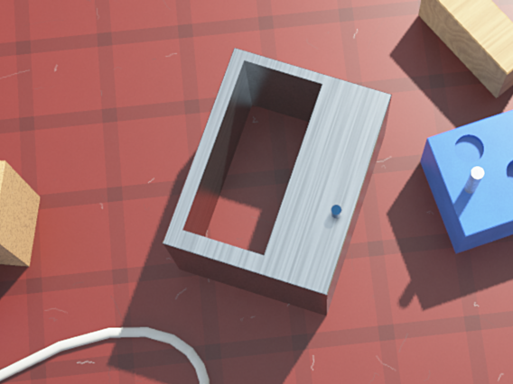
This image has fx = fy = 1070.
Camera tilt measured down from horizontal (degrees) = 74
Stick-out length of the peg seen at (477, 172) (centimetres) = 3
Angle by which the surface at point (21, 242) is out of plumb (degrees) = 0
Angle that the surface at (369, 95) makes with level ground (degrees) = 0
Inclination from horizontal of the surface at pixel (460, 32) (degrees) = 89
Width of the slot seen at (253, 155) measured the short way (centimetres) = 5
